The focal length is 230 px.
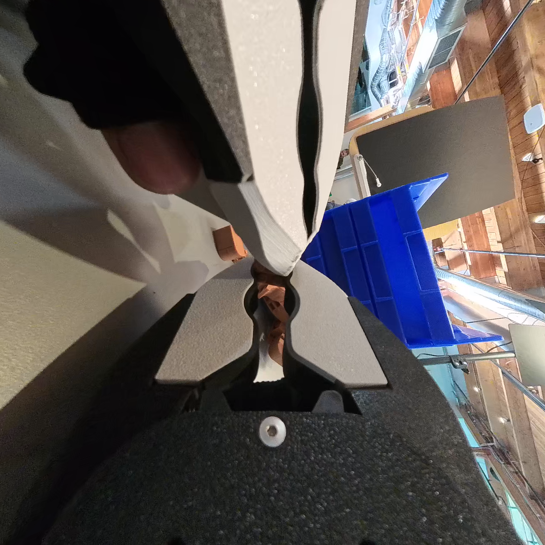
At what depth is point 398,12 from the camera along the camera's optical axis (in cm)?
486.3

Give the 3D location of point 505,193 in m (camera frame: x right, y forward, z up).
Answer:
(0.666, 0.654, 0.225)

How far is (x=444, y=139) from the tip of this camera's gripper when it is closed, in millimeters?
728

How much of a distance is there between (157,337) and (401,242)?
30.4 centimetres

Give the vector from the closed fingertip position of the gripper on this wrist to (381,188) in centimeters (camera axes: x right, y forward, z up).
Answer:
(29.5, 47.4, 21.7)

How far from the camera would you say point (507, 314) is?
11.219 feet

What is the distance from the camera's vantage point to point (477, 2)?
3375 mm

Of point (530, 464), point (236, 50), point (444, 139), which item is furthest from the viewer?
point (530, 464)

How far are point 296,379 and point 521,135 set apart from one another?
5.181m

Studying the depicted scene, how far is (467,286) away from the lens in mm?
4162

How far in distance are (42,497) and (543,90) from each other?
425.8 centimetres

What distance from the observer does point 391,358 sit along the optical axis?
71mm

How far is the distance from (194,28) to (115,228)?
0.301 ft

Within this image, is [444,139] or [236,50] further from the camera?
[444,139]

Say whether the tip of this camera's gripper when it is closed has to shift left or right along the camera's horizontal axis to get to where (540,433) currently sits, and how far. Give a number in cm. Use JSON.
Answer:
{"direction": "right", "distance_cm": 485.5}

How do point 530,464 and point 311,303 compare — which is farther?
point 530,464

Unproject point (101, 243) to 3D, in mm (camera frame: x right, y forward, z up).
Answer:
(-72, 96, 12)

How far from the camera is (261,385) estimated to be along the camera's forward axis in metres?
0.153

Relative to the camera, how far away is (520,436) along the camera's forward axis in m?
4.542

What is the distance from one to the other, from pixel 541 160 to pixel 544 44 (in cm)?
129.5

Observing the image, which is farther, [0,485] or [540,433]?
[540,433]

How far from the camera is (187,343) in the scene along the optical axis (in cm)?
7.3

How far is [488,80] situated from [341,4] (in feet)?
18.034

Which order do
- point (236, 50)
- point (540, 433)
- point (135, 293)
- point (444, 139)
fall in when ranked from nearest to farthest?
point (236, 50), point (135, 293), point (444, 139), point (540, 433)

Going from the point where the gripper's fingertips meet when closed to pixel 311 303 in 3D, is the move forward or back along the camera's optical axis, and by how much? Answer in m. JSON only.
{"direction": "back", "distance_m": 0.052}

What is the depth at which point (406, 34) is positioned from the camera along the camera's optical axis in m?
4.850

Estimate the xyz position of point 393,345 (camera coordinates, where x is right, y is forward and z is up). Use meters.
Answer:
(0.040, 0.075, -0.024)
